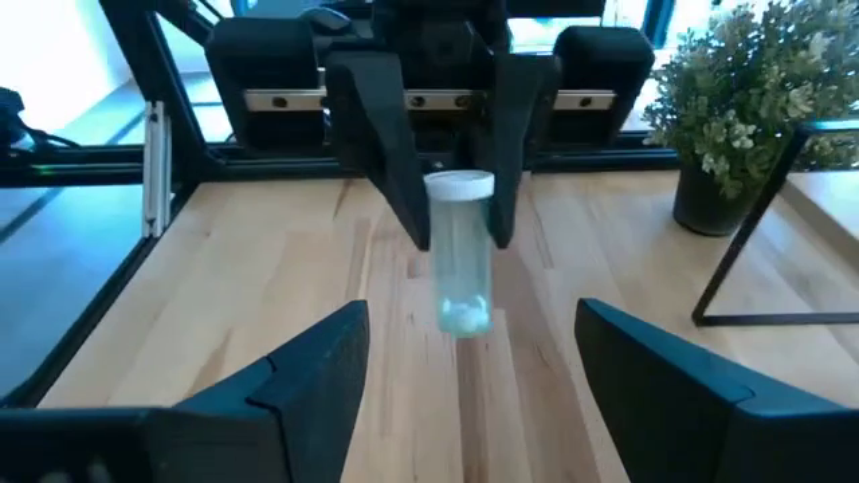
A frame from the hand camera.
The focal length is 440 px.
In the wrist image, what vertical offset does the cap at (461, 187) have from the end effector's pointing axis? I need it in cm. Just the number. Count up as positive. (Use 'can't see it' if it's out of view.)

1.9

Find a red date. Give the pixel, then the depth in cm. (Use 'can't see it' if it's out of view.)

can't see it

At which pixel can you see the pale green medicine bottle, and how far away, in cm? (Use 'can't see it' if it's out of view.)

(462, 269), 16.9 cm

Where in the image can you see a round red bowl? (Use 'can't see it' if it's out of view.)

can't see it

